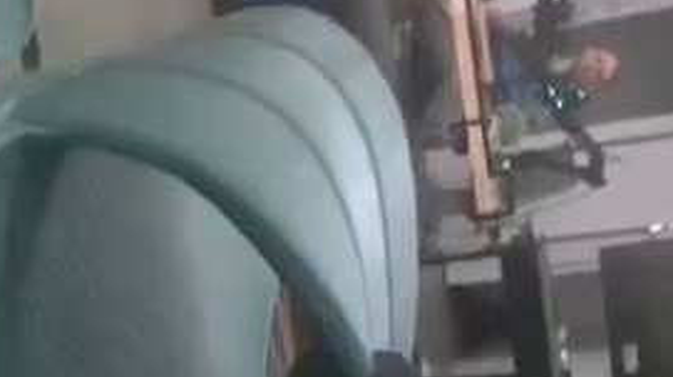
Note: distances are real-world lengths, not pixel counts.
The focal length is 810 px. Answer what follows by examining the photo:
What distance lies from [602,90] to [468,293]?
42.60 inches

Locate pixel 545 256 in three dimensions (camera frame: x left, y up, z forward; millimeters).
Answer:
(-855, -288, 3408)

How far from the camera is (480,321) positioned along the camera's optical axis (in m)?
3.63

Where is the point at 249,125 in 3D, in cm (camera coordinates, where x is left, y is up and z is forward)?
(1.2, 0.8, 11.2)

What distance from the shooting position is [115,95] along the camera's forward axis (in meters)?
0.11

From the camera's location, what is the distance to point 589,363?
3361 mm

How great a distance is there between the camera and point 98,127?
10.4 cm

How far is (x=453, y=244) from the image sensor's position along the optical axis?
140.08 inches

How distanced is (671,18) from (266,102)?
12.878 ft

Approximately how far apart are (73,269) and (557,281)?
3.49 metres

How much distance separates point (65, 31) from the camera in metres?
2.25

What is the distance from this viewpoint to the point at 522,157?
3500 millimetres

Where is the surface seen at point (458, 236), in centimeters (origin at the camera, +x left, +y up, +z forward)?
(-51.9, -21.6, 355.7)

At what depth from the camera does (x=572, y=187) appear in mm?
3710

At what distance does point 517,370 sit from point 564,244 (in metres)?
0.72

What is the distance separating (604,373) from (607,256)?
0.46 m

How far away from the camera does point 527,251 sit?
134.13 inches

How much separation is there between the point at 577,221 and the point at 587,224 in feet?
0.17
